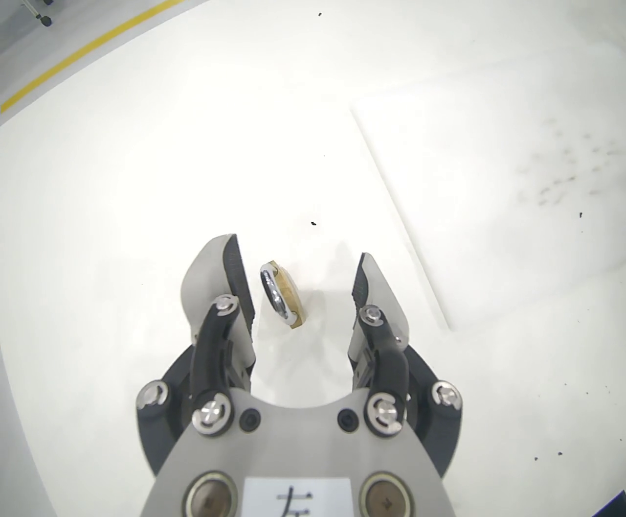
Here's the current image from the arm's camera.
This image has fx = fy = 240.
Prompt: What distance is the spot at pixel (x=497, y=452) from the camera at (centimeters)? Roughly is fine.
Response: around 15 centimeters

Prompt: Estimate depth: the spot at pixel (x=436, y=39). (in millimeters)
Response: around 205 millimeters

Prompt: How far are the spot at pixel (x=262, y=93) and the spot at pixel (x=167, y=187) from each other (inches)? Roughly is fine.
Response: around 5 inches

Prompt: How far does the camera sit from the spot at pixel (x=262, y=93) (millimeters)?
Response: around 209 millimeters

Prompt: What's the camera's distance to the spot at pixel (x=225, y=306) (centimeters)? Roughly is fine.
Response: around 8 centimeters

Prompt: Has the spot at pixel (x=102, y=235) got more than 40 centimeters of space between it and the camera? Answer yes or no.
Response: no

